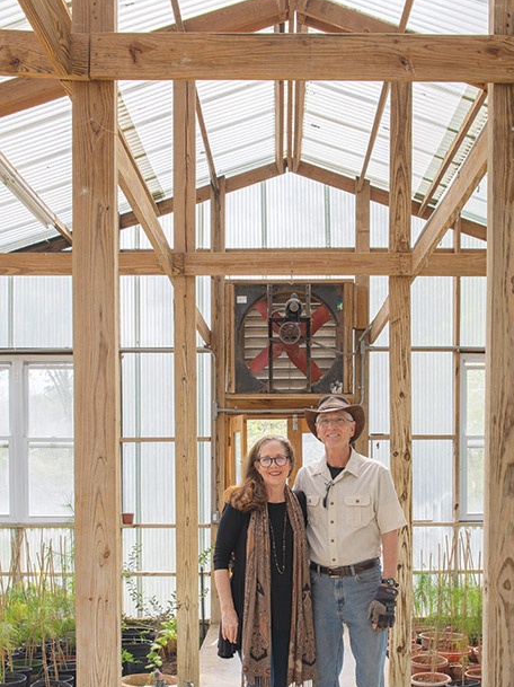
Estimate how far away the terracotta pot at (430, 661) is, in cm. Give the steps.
Edges: (411, 662), (448, 661)
Actual size ≈ 28.9 cm
Size in the image = √((448 − 411)² + (662 − 661)²) = 37 px
Focal length ≈ 900 px
Depth = focal length × actual size ÷ size in the image = 900 × 28.9 ÷ 37 = 703.0 cm
